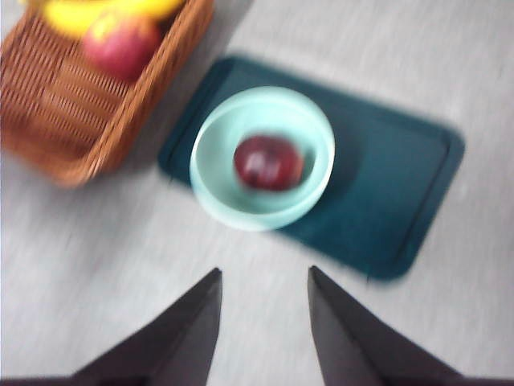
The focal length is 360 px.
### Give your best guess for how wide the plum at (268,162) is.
6.0 centimetres

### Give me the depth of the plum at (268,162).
29.5 centimetres

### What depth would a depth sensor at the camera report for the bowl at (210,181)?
32.2 centimetres

